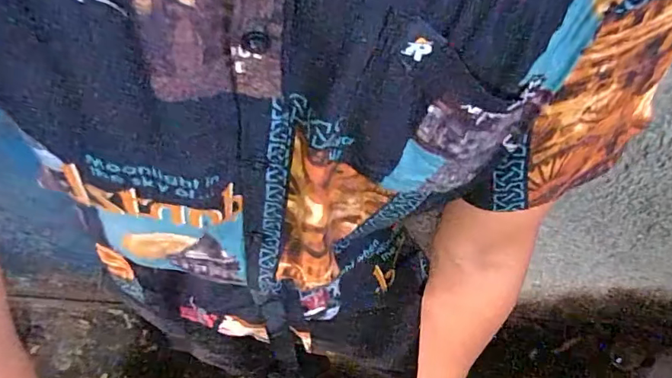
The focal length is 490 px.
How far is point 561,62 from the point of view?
241 millimetres

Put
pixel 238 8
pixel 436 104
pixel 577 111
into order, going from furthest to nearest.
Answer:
pixel 577 111, pixel 436 104, pixel 238 8

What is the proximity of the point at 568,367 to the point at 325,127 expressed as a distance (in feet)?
4.078

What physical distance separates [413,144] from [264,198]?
0.108 meters

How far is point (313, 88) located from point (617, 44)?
0.153 meters

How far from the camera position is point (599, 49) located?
24.1 cm

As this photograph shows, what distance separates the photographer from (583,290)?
1.145 metres

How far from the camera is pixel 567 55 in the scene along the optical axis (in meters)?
0.239

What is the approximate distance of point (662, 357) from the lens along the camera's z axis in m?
1.175

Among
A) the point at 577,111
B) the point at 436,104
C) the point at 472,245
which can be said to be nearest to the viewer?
the point at 436,104

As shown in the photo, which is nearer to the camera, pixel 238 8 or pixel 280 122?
pixel 238 8

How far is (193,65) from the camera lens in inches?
9.04

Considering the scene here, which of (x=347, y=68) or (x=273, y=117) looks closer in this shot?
(x=347, y=68)

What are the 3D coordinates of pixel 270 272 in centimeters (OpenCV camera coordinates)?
(-4.6, 6.4, 37.3)

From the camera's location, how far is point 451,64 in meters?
0.223

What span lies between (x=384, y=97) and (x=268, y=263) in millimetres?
176

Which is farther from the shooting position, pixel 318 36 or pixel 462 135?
pixel 462 135

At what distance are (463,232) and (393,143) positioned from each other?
146 mm

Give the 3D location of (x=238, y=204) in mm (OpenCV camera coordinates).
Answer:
(-61, 11, 331)

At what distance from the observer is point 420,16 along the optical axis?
20.8cm

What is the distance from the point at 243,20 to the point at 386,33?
60 millimetres

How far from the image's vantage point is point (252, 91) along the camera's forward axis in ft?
0.833

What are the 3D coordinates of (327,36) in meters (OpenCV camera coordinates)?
(-0.002, -0.065, 0.224)
